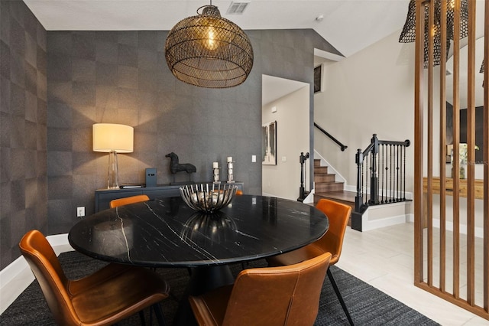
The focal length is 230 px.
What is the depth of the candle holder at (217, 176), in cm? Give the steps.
Opposite edges: (215, 167), (217, 183)
Physical span ≈ 23.8 cm
Span in the image = √((217 - 215)² + (183 - 167)²) = 16 px
Distance from the camera = focal length × physical span / span in the image = 230 × 23.8 / 16 = 342.1 cm
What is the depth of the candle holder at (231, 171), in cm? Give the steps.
Opposite edges: (229, 160), (231, 183)
Physical span ≈ 34.9 cm
Span in the image = √((231 - 229)² + (183 - 160)²) = 23 px
Distance from the camera = focal length × physical span / span in the image = 230 × 34.9 / 23 = 349.0 cm
